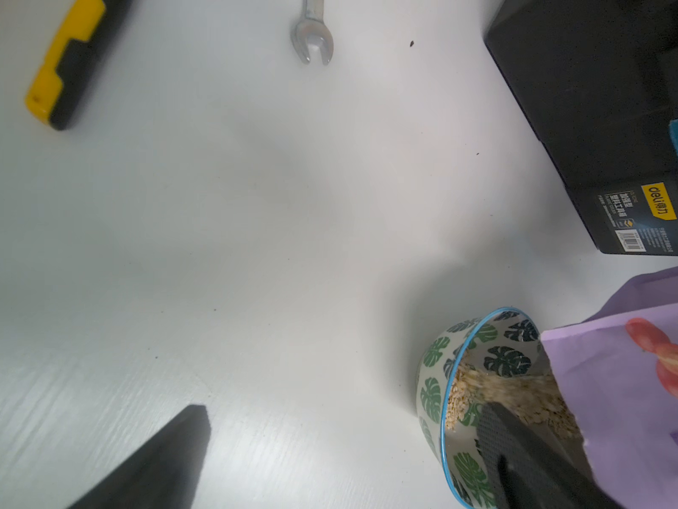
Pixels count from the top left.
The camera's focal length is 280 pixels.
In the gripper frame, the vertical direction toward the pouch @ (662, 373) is down.
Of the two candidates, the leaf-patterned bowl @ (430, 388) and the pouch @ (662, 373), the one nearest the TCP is the leaf-patterned bowl.
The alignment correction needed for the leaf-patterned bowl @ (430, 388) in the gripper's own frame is 0.058 m to the right and 0.069 m down.
